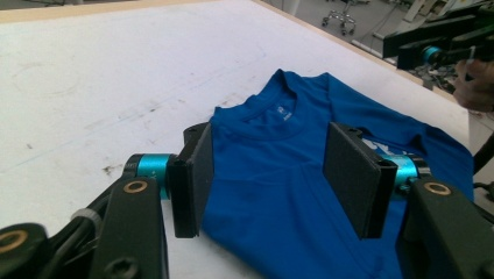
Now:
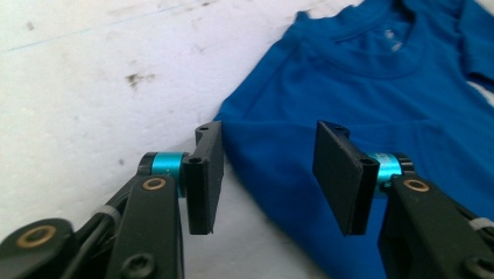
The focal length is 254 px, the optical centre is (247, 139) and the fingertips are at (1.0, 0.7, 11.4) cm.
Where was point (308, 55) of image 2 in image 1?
[225, 134]
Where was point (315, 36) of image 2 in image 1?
[228, 121]
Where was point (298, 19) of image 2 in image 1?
[216, 112]
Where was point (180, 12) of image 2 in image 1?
[134, 118]
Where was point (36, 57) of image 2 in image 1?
[36, 166]
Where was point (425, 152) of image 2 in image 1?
[312, 183]
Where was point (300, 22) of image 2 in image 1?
[216, 114]
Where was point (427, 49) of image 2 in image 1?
[308, 114]
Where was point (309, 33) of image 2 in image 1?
[224, 119]
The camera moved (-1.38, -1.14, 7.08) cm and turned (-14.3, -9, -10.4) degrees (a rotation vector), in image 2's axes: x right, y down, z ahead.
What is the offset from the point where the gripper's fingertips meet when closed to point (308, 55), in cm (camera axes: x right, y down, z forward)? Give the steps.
Same point in image 1: (225, 134)
Lens distortion: small
Corrected for the turn = (225, 134) rotated by (14.3, 9, 10.4) degrees = (272, 69)
Parallax in x = 272 − 308 = -36 px
Pixels from centre = 272 − 247 = 25 px
Depth = (focal length × move right − pixels from centre × move ahead) / parallax = (254 × (-1.38) − 25 × 7.08) / (-36) = (-350.52 − 177) / (-36) = -527.52 / (-36) = 14.7 cm
Right of the camera = (x − centre x) × depth / focal length = (308 − 247) × 14.7 / 254 = 3.5 cm
Down from the camera = (y − centre y) × depth / focal length = (55 − 139) × 14.7 / 254 = -4.9 cm
From the fingertips = (right, down, depth) − fingertips = (3.5, -4.9, 14.7) − (1.0, 0.7, 11.4) = (2.5, -5.6, 3.3) cm
If I closed now, would that point be between the fingertips? no
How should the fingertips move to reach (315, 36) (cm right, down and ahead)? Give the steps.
Same point in image 1: (228, 121)
Lens distortion: small
Corrected for the turn = (228, 121) rotated by (14.3, 9, 10.4) degrees = (278, 55)
Parallax in x = 278 − 315 = -37 px
Pixels from centre = 278 − 247 = 31 px
Depth = (focal length × move right − pixels from centre × move ahead) / parallax = (254 × (-1.38) − 31 × 7.08) / (-37) = (-350.52 − 219.48) / (-37) = -570 / (-37) = 15.4 cm
Right of the camera = (x − centre x) × depth / focal length = (315 − 247) × 15.4 / 254 = 4.1 cm
Down from the camera = (y − centre y) × depth / focal length = (36 − 139) × 15.4 / 254 = -6.2 cm
From the fingertips = (right, down, depth) − fingertips = (4.1, -6.2, 15.4) − (1.0, 0.7, 11.4) = (3.1, -6.9, 4.0) cm
If I closed now, would that point be between the fingertips? no
